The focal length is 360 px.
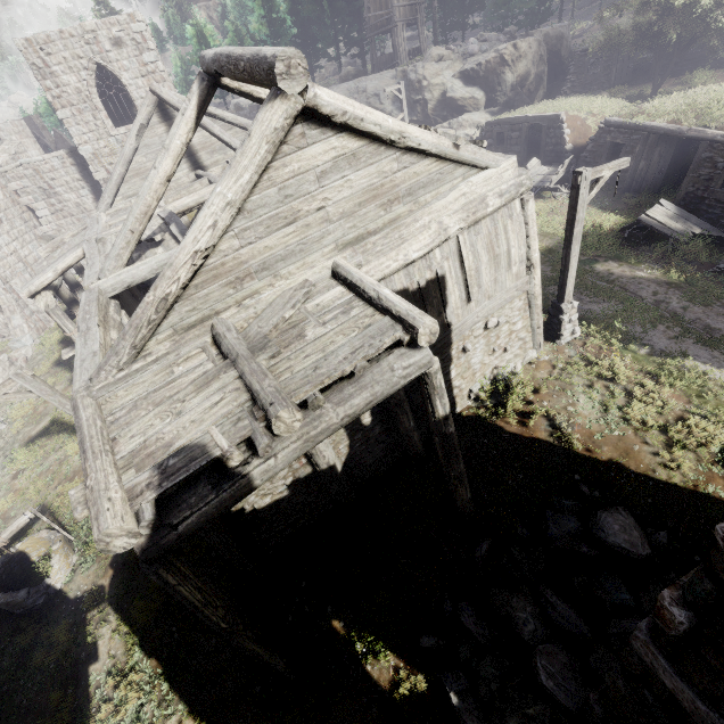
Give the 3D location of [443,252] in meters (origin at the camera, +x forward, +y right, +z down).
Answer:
(7.56, 1.69, -2.28)

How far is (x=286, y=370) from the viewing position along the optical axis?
514 centimetres

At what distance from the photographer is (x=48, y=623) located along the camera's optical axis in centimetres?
988

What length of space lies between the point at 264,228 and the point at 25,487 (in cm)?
1494

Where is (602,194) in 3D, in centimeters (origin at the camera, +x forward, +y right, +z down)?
(1780, 1174, -819)

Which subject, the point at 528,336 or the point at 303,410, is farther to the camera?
the point at 528,336

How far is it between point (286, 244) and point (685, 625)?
6.10m

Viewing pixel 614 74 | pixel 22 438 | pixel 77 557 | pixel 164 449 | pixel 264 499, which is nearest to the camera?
pixel 164 449

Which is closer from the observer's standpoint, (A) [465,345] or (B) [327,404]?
(B) [327,404]

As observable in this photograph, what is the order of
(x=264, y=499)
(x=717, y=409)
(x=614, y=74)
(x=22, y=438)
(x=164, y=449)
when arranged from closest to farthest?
(x=164, y=449)
(x=264, y=499)
(x=717, y=409)
(x=22, y=438)
(x=614, y=74)

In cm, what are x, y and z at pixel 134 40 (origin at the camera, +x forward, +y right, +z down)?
(1876, -1172, -1659)

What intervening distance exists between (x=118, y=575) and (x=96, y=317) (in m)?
7.65

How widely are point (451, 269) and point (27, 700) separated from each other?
14.4 m

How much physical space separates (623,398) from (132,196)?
64.0 ft

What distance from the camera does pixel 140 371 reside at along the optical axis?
5.47 m

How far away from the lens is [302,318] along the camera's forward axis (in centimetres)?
582

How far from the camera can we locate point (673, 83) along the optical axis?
23.5 metres

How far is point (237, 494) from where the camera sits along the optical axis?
453 cm

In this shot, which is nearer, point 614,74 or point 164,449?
point 164,449

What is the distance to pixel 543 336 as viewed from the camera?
454 inches

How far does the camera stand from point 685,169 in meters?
17.4

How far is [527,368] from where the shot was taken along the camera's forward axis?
1075cm

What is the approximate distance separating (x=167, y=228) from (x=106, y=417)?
7860mm
